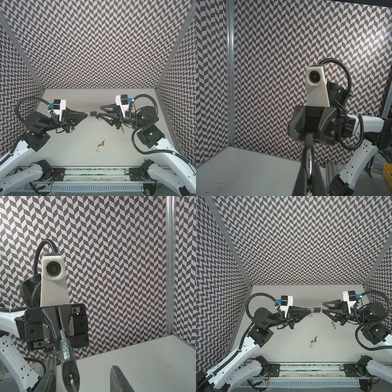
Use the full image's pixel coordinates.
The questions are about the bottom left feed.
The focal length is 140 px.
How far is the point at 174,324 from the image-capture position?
905 mm

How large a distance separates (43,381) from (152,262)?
0.843 metres

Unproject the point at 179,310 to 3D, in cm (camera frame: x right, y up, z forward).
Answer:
(44.3, -8.6, 84.2)

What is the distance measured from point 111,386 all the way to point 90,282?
0.675m

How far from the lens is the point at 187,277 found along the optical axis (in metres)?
0.758

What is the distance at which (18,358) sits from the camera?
442 mm

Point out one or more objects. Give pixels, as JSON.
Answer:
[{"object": "key", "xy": [72, 379]}]

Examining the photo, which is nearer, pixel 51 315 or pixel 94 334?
pixel 51 315

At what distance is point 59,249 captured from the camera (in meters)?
0.666

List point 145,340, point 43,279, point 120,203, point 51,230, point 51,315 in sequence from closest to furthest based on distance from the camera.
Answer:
1. point 51,315
2. point 43,279
3. point 51,230
4. point 120,203
5. point 145,340

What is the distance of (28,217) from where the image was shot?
23.58 inches

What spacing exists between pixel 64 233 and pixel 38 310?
1.813 feet

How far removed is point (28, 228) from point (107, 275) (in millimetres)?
445

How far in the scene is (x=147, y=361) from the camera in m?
0.718

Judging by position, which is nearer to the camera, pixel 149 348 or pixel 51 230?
pixel 51 230

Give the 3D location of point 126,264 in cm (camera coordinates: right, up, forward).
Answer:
(15.1, 14.9, 78.4)

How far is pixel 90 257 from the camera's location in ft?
2.357

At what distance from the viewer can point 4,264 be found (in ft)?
1.999
